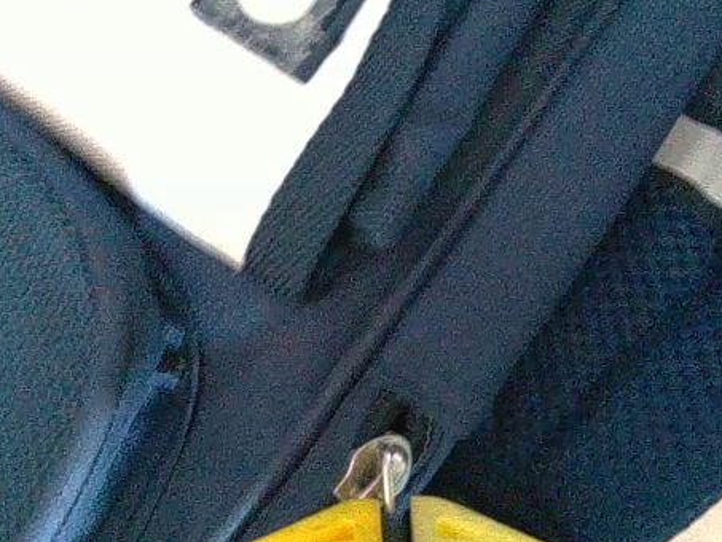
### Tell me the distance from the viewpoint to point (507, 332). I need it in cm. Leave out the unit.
10.5

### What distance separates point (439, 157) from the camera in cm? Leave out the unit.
10.7

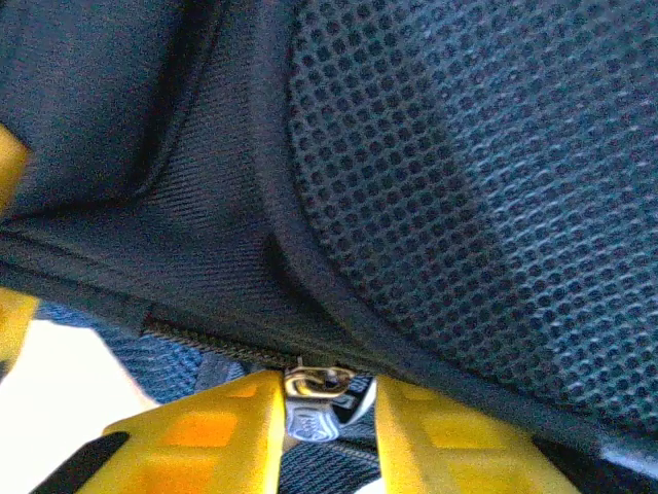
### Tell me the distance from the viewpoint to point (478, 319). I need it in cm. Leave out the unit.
6.5

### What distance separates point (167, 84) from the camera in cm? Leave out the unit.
8.5

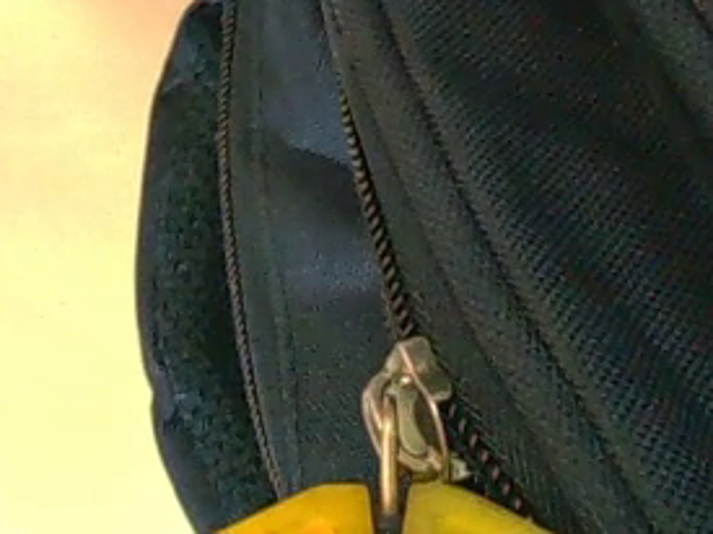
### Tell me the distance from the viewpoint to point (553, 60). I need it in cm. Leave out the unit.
10.0

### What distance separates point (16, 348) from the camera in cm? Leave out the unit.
28.2

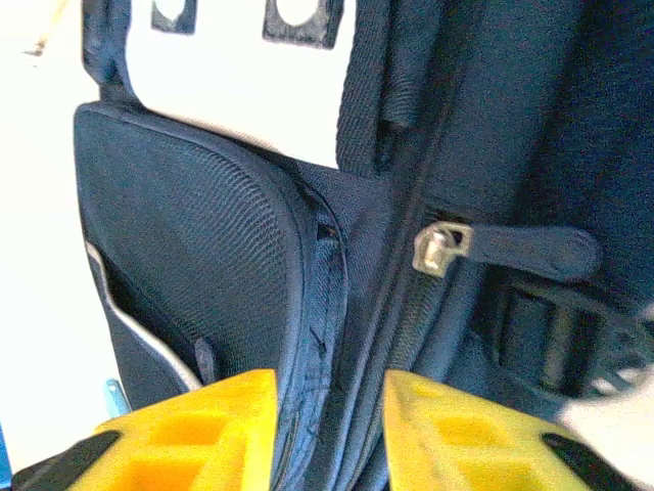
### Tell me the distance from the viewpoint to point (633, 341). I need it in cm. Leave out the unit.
9.3

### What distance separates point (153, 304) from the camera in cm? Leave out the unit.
20.0

